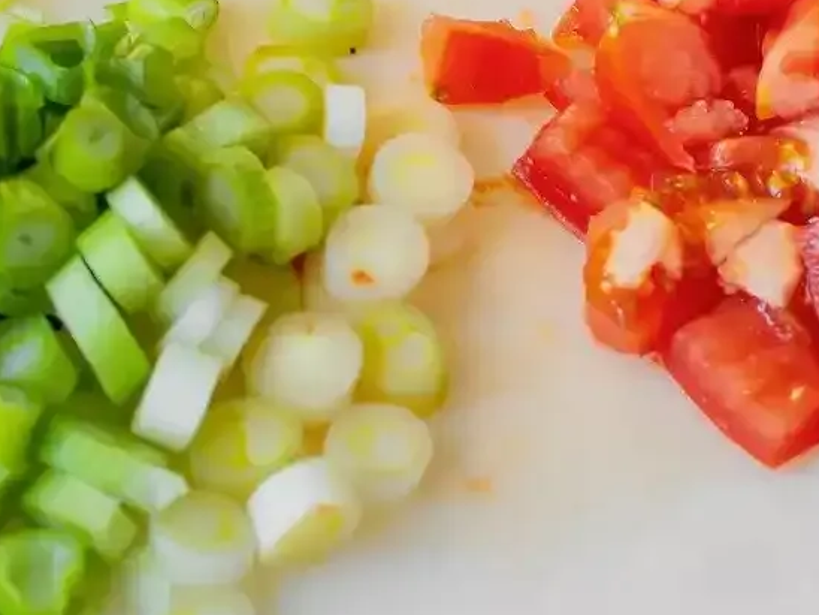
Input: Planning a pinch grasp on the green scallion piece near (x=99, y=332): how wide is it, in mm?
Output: about 8 millimeters
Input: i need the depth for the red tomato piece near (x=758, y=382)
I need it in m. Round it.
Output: about 0.42 meters
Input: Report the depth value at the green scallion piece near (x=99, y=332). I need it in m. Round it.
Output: about 0.40 meters
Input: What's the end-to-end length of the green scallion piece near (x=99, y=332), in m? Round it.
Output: about 0.02 meters
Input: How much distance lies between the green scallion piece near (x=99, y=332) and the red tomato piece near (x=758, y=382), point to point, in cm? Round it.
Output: about 10 centimeters
